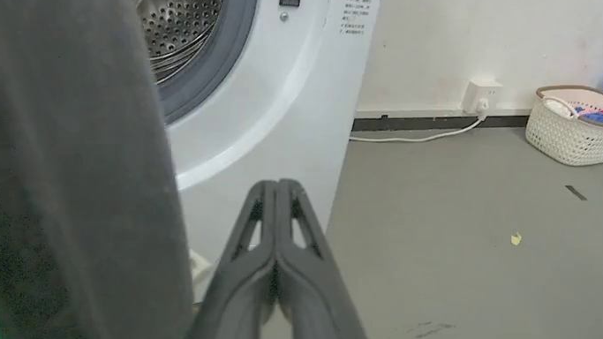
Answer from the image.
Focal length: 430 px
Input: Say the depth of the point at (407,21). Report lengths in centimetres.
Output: 109
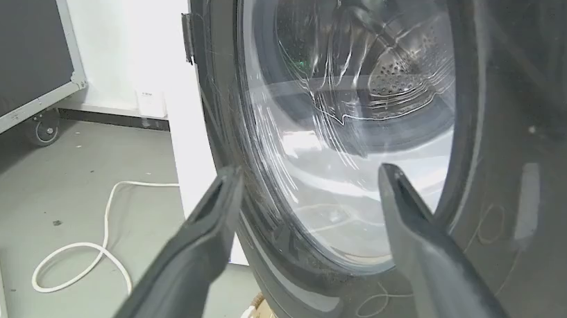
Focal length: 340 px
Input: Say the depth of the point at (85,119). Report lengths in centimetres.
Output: 130
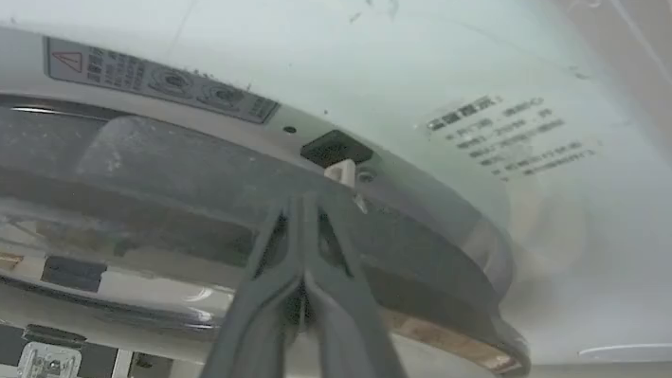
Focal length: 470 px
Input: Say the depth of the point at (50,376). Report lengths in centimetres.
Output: 90
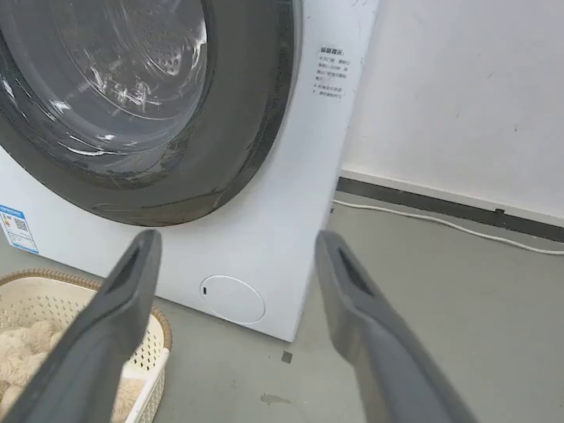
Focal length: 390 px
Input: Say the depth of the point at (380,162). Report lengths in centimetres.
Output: 102
